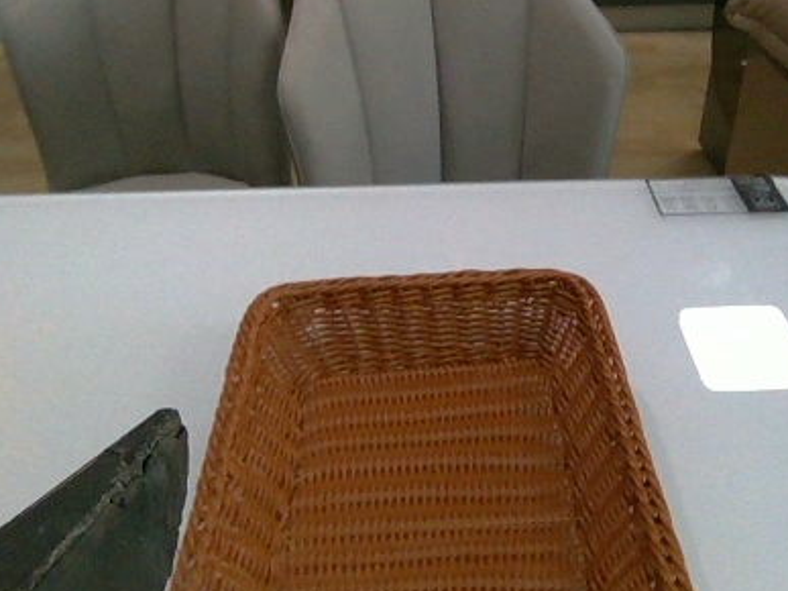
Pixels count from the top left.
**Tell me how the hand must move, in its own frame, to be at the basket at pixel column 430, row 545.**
0.023 m to the left, 0.306 m down and 0.241 m forward.

